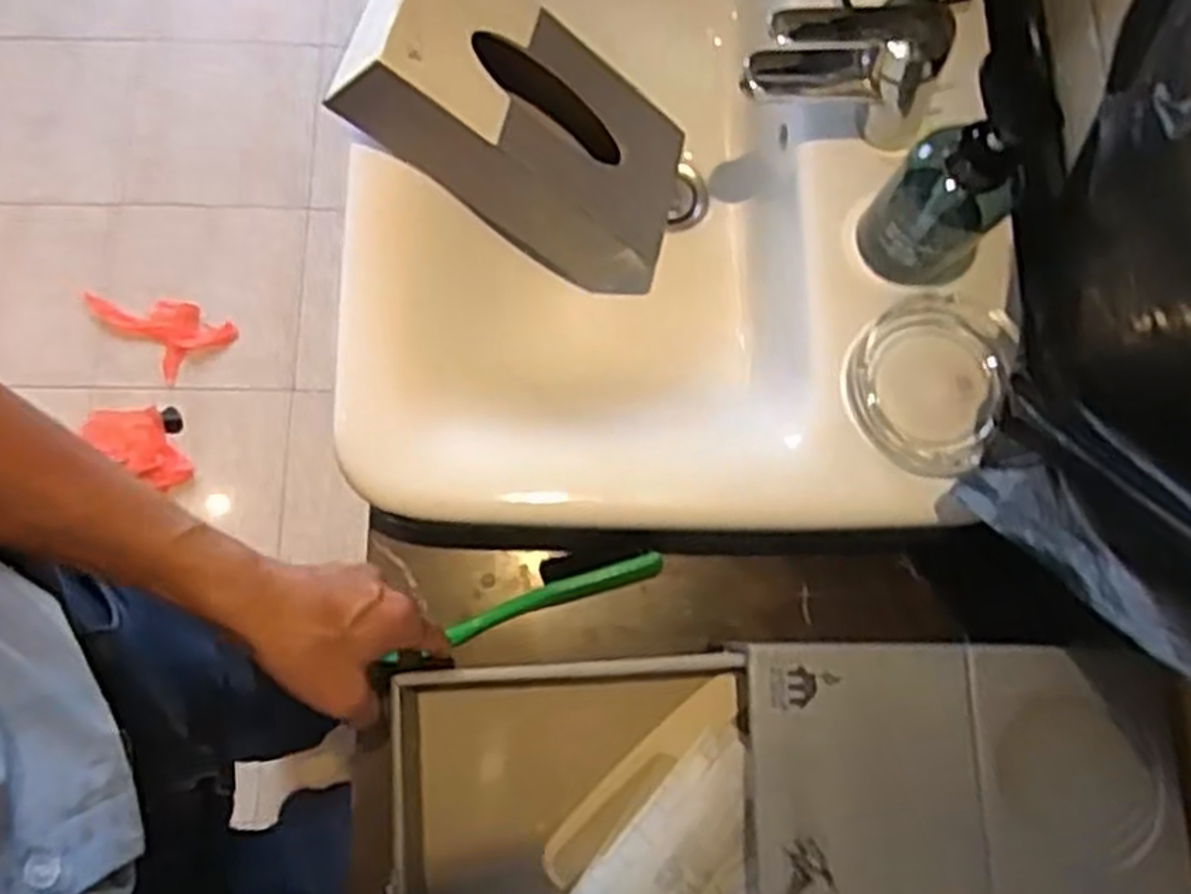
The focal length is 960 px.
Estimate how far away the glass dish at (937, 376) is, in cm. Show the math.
Opposite edges: (927, 296), (927, 478)
Actual span ≈ 11.2 cm
Span in pixels = 478 - 296 = 182 px
Distance = focal length × actual span / span in pixels = 960 × 11.2 / 182 = 59.1 cm
